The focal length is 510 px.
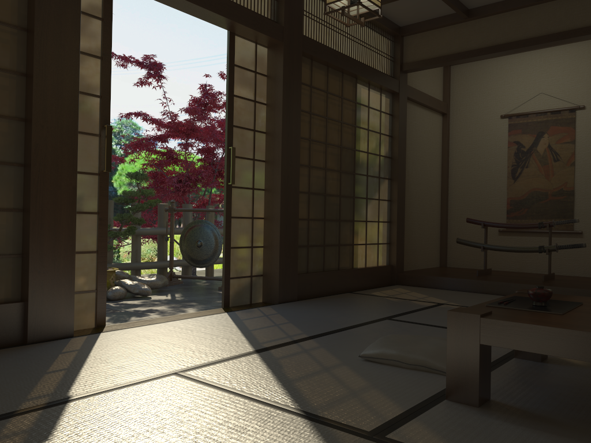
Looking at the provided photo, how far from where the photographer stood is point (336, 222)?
5155 millimetres

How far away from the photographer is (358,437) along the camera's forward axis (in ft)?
5.36

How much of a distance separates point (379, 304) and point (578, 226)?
314cm

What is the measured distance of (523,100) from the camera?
21.1 feet

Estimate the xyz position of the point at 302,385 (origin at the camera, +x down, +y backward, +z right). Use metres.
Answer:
(0.69, -2.15, 0.03)

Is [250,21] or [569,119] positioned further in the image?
[569,119]

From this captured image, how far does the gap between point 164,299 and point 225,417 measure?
11.6 feet

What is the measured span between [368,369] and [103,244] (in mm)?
1907

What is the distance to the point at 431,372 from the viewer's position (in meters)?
2.37

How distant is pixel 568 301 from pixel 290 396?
4.46ft

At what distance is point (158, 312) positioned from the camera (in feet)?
14.5

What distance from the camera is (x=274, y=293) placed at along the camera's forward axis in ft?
14.4

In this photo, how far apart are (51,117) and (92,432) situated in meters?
1.90

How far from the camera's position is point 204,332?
10.3 feet

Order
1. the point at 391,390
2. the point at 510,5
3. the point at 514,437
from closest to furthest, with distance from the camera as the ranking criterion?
the point at 514,437, the point at 391,390, the point at 510,5

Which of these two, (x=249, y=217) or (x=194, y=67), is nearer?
(x=249, y=217)

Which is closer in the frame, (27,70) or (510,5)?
(27,70)

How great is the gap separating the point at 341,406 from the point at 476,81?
19.5 ft

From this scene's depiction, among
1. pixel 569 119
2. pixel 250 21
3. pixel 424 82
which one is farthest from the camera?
pixel 424 82

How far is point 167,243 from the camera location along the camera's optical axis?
6810 mm

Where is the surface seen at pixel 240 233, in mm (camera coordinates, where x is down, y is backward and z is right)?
(99, -4280, -456)

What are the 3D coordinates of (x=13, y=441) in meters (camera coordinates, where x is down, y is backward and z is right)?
(0.67, -1.55, -0.86)

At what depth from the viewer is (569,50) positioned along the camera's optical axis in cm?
609
